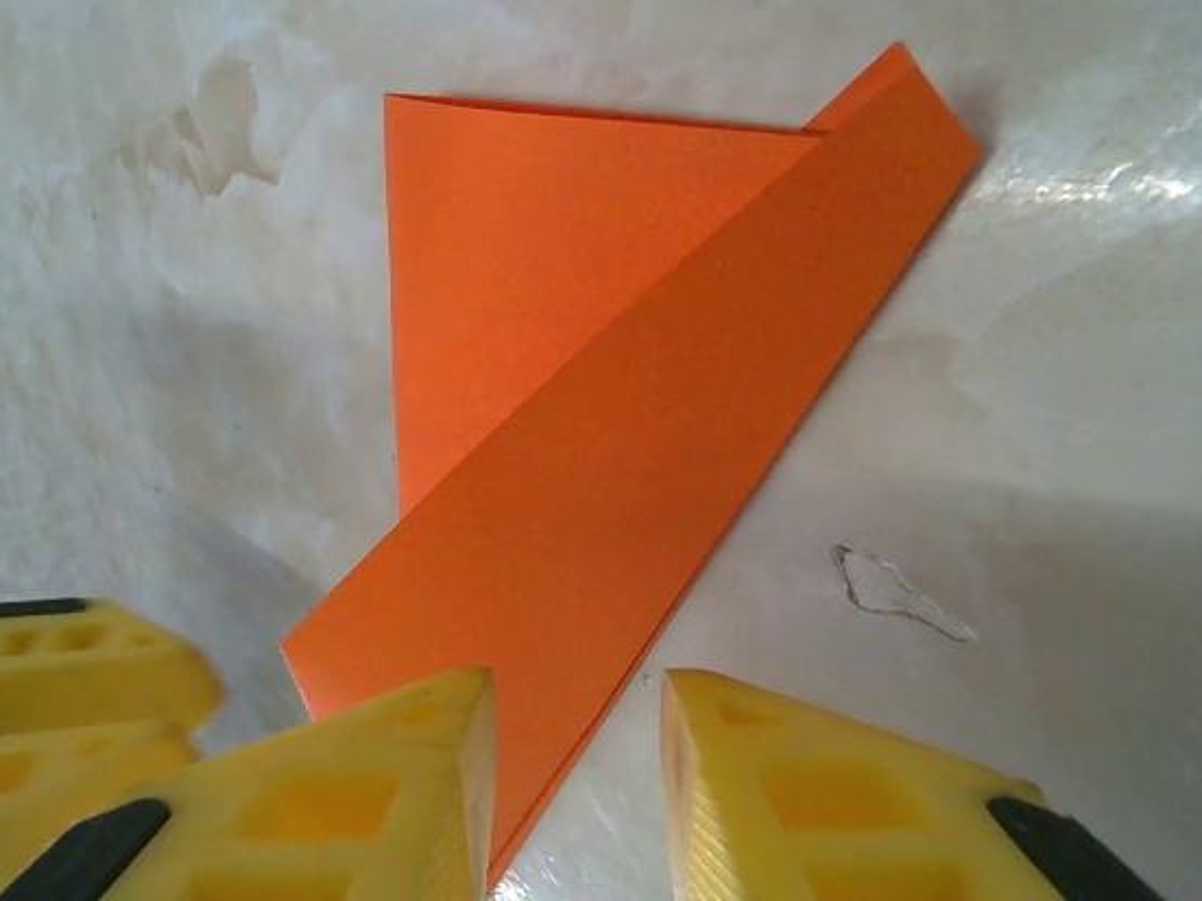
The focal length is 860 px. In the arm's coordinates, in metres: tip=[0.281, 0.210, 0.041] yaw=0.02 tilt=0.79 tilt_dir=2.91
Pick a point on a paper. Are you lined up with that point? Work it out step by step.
Paper: pixel (596, 402)
Spot straight below the gripper: (741, 605)
Error right in the image ≈ -0.013 m
Error up in the image ≈ 0.029 m
Image right, in the arm's axes = (cos(yaw), sin(yaw)) = (cos(0.02), sin(0.02)) = (1.000, 0.020)
Image up, in the arm's axes = (-sin(yaw), cos(yaw)) = (-0.020, 1.000)
Move = error right × image right + error up × image up = -0.013 × (1.000, 0.020) + 0.029 × (-0.020, 1.000) = (-0.014, 0.029) m
Target = tip + move = (0.281, 0.210) + (-0.014, 0.029) = (0.267, 0.239) m
Length of the move = √((-0.014)² + 0.029²) = 0.032 m
Lined up (within 0.02 m)? 0.032 ≥ 0.02, so no
